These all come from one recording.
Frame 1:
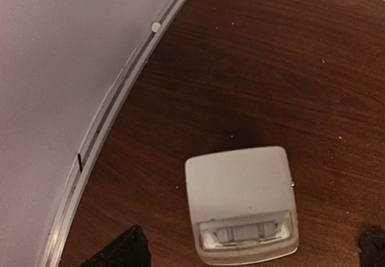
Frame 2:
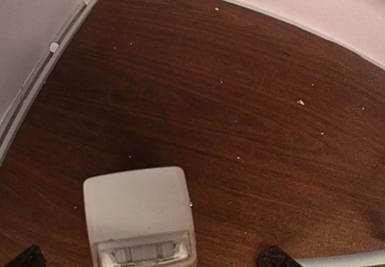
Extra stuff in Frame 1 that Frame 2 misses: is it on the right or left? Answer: left
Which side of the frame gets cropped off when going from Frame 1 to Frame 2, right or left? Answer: left
